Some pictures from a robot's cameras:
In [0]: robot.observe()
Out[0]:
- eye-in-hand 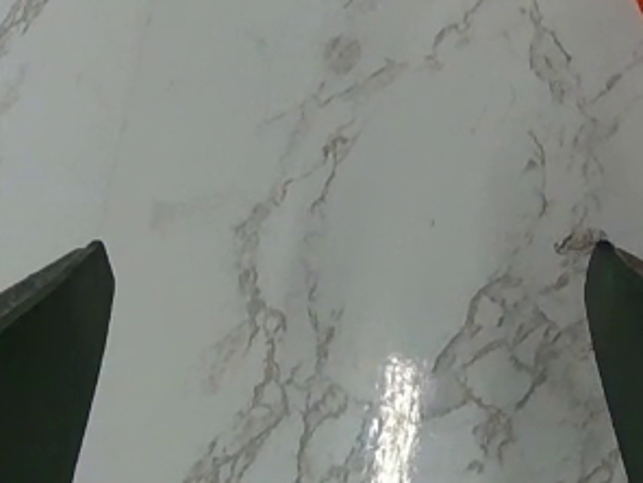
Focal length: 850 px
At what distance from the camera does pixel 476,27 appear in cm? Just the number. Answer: 24.7
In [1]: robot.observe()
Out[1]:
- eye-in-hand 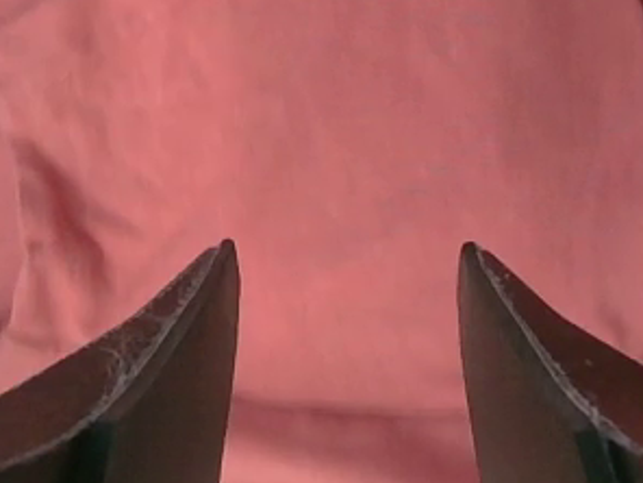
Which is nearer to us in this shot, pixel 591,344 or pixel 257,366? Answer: pixel 591,344
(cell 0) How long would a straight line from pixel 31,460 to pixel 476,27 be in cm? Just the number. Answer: 17.9
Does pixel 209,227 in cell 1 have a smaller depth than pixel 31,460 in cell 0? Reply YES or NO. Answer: NO
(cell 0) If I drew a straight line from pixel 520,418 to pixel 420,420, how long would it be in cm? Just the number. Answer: 2.7
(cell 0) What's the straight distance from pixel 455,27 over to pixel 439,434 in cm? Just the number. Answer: 11.7
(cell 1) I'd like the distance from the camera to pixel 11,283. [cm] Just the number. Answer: 28.7
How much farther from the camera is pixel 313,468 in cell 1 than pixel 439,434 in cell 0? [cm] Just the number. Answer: 4.0
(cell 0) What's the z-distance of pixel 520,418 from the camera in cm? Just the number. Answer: 22.2
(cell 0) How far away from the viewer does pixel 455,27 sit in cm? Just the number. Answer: 25.0
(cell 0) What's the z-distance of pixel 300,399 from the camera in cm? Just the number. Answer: 25.0
